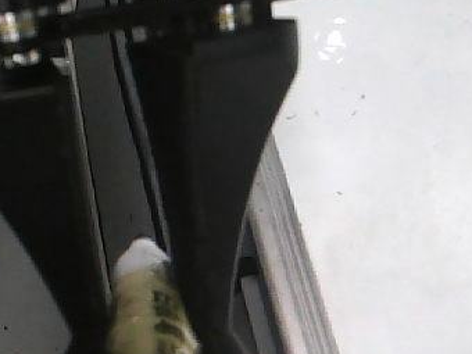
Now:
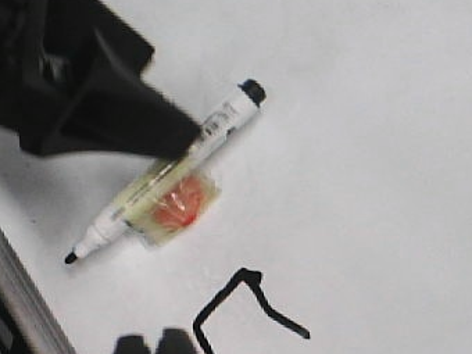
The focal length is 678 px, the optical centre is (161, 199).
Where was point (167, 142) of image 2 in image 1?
moved
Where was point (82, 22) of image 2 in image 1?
moved
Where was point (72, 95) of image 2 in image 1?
moved
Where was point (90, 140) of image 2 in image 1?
moved
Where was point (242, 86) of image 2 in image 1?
out of view
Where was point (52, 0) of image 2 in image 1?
moved
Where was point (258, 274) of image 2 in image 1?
out of view
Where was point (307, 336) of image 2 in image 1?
out of view
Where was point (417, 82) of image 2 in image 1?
out of view
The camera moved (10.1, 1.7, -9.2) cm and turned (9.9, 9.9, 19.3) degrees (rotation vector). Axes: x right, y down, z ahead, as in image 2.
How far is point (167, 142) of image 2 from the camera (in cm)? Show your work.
Match in image 1: it moved, so can't triangulate
Estimated depth ≈ 27.8 cm
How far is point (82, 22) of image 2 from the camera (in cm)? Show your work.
Match in image 1: it moved, so can't triangulate
Estimated depth ≈ 31.2 cm
